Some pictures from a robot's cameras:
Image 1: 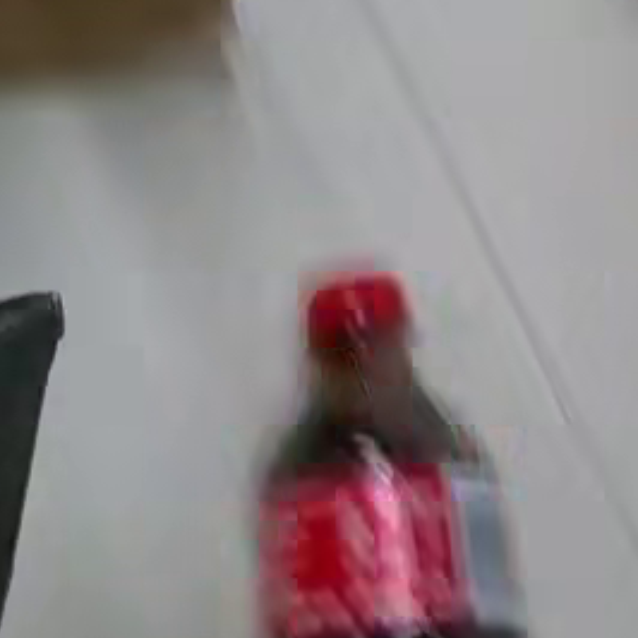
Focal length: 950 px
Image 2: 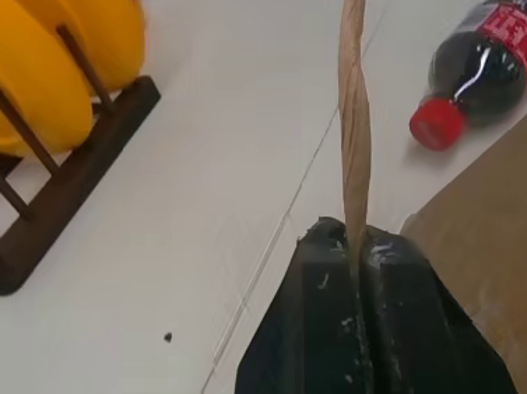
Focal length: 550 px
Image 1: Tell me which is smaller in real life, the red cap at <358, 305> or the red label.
The red cap.

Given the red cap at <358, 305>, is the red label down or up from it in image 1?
Down.

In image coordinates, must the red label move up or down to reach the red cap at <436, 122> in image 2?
Down.

